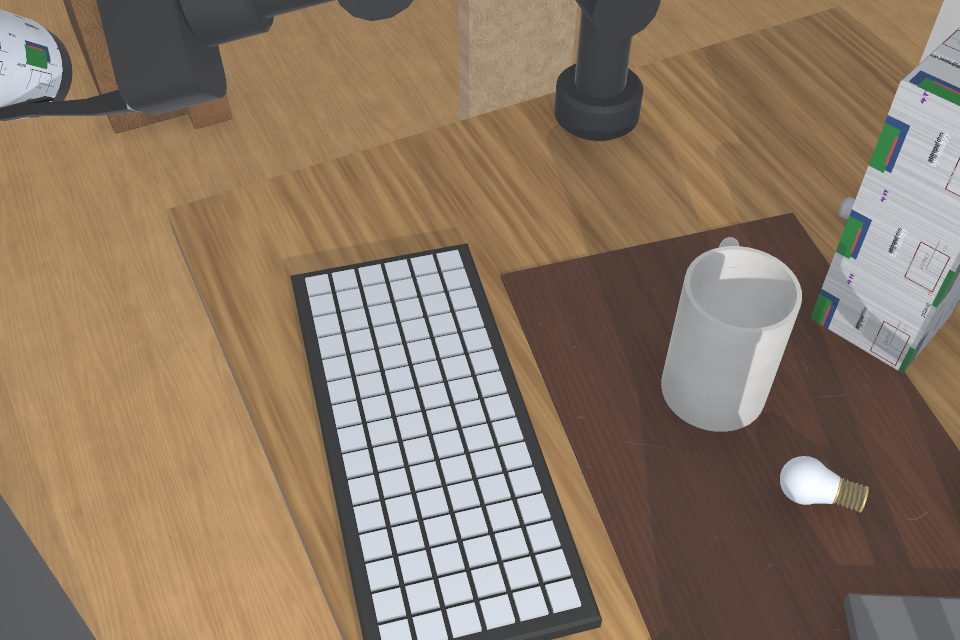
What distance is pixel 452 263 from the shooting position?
746 millimetres

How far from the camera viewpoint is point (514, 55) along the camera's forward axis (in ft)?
6.036

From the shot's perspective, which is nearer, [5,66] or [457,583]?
[457,583]

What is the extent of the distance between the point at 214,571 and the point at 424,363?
0.808 metres

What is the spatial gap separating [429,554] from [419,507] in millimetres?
32

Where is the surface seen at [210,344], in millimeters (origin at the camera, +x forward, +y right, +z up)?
(1616, -417, -38)

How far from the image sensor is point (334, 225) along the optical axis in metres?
0.794

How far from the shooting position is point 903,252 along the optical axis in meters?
0.645

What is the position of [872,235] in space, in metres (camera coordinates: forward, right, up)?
(0.654, 0.245, 0.053)

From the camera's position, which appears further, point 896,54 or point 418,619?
point 896,54

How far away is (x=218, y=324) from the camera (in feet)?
2.395

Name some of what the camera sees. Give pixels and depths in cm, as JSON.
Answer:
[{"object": "keyboard", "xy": [436, 457], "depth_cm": 64.4}]

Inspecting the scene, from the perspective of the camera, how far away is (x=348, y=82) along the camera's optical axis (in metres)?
2.045

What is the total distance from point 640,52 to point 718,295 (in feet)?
5.076

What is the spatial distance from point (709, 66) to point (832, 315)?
30.8 cm

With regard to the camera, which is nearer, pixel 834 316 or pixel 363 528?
pixel 363 528

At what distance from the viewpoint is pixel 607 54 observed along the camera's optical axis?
80.9 centimetres

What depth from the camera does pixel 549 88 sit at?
1.935 m
